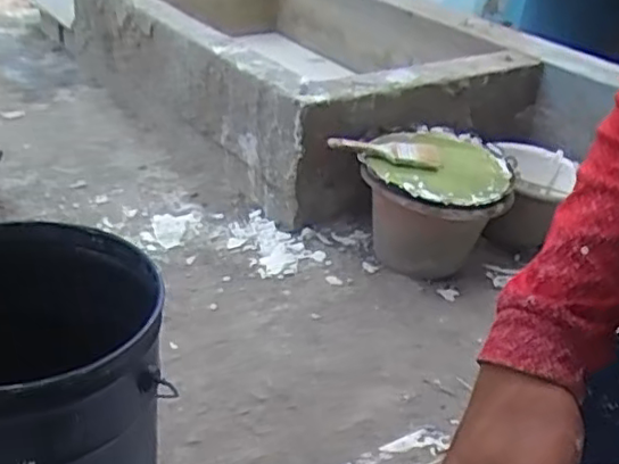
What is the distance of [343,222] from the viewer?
1.496 metres

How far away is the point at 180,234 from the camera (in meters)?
1.426

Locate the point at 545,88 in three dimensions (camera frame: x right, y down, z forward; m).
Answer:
(0.545, -0.329, 1.687)

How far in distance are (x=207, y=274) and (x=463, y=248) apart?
50.2cm

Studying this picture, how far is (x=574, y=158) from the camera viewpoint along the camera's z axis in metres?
1.597

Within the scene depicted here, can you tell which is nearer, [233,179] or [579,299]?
[579,299]

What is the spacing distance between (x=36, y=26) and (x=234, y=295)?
1.524 meters

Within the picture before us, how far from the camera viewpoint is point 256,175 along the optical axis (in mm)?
1511

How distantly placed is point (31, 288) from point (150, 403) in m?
0.201

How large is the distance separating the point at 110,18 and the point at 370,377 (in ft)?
4.274

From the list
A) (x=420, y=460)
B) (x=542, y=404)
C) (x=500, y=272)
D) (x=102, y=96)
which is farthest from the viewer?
(x=102, y=96)

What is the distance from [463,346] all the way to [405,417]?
0.212 metres

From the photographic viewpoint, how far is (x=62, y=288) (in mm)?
752

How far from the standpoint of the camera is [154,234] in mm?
1431

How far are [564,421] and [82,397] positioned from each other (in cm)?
40.1

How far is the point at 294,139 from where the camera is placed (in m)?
1.357

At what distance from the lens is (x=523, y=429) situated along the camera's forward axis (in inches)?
12.65

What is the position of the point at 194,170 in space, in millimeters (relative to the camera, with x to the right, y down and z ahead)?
(-271, -143, 1637)

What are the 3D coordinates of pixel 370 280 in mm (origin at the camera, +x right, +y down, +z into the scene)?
(117, 95, 1348)

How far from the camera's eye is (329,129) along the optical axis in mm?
1378

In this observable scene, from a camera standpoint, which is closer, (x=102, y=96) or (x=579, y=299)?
(x=579, y=299)

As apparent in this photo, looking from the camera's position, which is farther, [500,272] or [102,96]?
[102,96]

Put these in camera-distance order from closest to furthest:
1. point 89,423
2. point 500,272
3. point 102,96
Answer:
point 89,423 → point 500,272 → point 102,96
